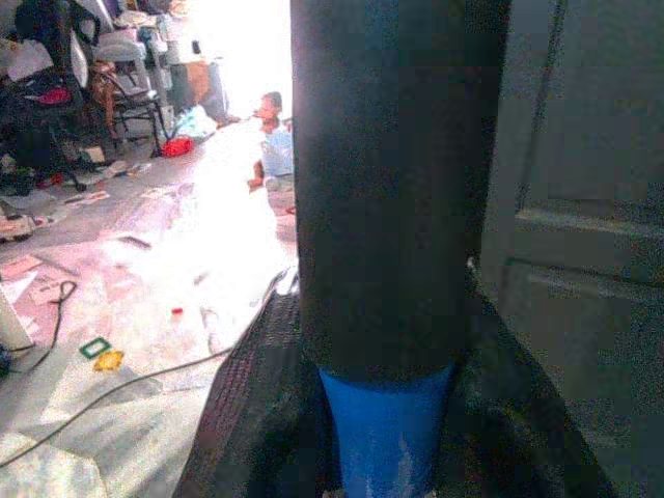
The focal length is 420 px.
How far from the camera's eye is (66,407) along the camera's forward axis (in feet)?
3.750

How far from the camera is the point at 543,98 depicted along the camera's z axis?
0.578m

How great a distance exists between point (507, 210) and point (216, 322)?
1.061 m

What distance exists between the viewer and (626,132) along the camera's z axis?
0.559 m

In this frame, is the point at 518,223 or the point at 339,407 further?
the point at 518,223

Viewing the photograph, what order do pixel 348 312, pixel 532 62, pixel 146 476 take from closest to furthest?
1. pixel 348 312
2. pixel 532 62
3. pixel 146 476

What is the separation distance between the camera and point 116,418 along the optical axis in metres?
1.103

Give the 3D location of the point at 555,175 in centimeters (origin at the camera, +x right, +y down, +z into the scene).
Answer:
(32.6, -9.8, 61.8)

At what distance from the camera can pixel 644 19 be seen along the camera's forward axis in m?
0.500

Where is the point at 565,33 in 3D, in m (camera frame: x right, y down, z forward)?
(0.294, -0.265, 0.535)

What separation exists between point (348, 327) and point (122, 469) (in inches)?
45.99

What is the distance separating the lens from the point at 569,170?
608 millimetres

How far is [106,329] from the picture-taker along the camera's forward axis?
4.626 ft

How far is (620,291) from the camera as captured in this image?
2.165 ft

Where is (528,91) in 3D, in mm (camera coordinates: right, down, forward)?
(269, -208, 581)

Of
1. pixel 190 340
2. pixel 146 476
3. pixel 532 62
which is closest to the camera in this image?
pixel 532 62

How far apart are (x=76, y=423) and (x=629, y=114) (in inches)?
53.18

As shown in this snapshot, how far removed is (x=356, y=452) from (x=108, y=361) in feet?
4.720

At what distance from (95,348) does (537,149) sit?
4.463 feet

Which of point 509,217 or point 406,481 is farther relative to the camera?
point 509,217

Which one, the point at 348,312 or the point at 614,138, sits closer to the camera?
the point at 348,312

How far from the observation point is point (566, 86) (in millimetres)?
561

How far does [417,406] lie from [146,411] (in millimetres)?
1250
